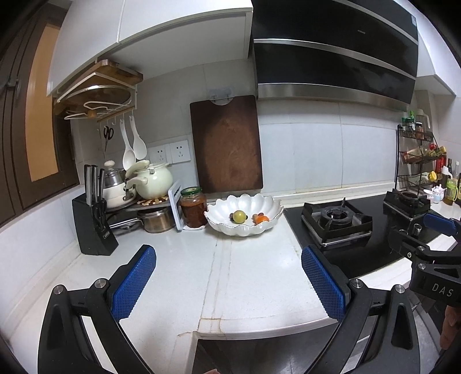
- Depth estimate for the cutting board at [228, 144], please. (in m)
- 0.691m from the camera.
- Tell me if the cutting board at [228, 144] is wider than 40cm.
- Nope.
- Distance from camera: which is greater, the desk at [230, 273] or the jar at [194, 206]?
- The jar is farther.
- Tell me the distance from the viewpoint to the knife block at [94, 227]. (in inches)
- The depth is 18.7in.
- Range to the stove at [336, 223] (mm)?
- It's about 479mm away.
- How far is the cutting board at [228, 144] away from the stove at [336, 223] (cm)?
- That's roughly 49.6cm.
